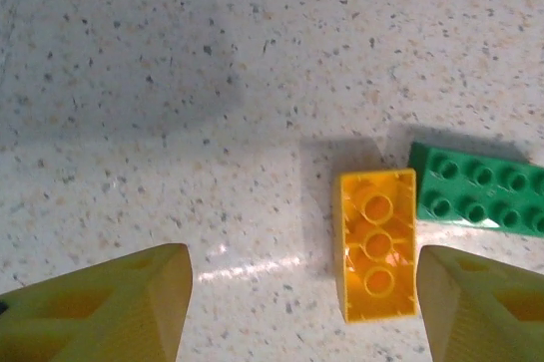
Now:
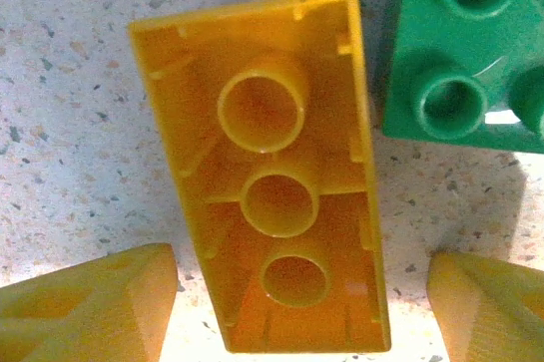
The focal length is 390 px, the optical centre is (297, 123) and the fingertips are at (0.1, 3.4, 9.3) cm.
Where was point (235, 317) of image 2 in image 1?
[349, 304]
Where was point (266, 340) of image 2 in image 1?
[365, 313]
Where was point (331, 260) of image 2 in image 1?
[395, 271]
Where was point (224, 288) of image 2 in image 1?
[350, 286]
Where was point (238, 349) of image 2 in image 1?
[353, 318]
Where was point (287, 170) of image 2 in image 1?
[383, 231]
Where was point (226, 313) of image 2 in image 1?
[349, 300]
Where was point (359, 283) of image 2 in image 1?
[405, 281]
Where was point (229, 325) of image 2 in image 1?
[349, 307]
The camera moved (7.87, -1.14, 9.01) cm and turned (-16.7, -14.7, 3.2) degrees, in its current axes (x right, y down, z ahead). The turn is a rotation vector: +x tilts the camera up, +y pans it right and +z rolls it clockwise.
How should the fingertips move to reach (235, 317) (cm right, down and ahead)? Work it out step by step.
Same point in image 1: (349, 304)
Lens distortion: small
Corrected for the turn = (349, 304) rotated by (16.7, 14.7, -3.2) degrees = (455, 181)
Parallax in x = 455 - 235 = 220 px
Pixels from centre = 455 - 297 = 158 px
Depth = (focal length * move right - pixels from centre * move ahead) / parallax = (390 * 7.87 - 158 * 9.01) / 220 = (3069.3 - 1423.58) / 220 = 1645.72 / 220 = 7.5 cm
Right of the camera = (x - centre x) * depth / focal length = (235 - 297) * 7.5 / 390 = -1.2 cm
Down from the camera = (y - centre y) * depth / focal length = (317 - 123) * 7.5 / 390 = 3.7 cm
Offset = (right, down, depth) - fingertips = (-1.2, 3.7, 7.5) - (0.1, 3.4, 9.3) = (-1.3, 0.3, -1.8) cm
Is that point where the fingertips would close? yes
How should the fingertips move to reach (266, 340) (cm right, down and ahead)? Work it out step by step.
Same point in image 1: (365, 313)
Lens distortion: small
Corrected for the turn = (365, 313) rotated by (16.7, 14.7, -3.2) degrees = (472, 189)
Parallax in x = 472 - 266 = 206 px
Pixels from centre = 472 - 297 = 175 px
Depth = (focal length * move right - pixels from centre * move ahead) / parallax = (390 * 7.87 - 175 * 9.01) / 206 = (3069.3 - 1576.75) / 206 = 1492.55 / 206 = 7.2 cm
Right of the camera = (x - centre x) * depth / focal length = (266 - 297) * 7.2 / 390 = -0.6 cm
Down from the camera = (y - centre y) * depth / focal length = (340 - 123) * 7.2 / 390 = 4.0 cm
Offset = (right, down, depth) - fingertips = (-0.6, 4.0, 7.2) - (0.1, 3.4, 9.3) = (-0.7, 0.6, -2.1) cm
Is that point where the fingertips would close? yes
